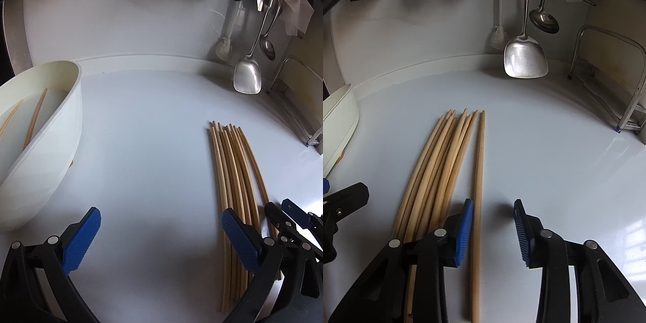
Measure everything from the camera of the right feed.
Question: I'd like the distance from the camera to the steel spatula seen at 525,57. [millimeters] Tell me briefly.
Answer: Roughly 243 millimetres.

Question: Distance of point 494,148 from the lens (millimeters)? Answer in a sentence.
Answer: I'd say 169 millimetres.

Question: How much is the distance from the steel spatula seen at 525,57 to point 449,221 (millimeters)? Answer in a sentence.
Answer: They're about 306 millimetres apart.

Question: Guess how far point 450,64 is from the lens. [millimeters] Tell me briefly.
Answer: Approximately 315 millimetres.

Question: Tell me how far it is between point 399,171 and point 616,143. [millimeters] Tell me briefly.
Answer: About 308 millimetres.

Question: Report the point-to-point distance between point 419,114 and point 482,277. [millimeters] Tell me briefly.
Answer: ~229 millimetres

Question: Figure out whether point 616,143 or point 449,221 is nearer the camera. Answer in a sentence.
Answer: The nearer one is point 449,221.

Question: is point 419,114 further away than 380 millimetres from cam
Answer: no

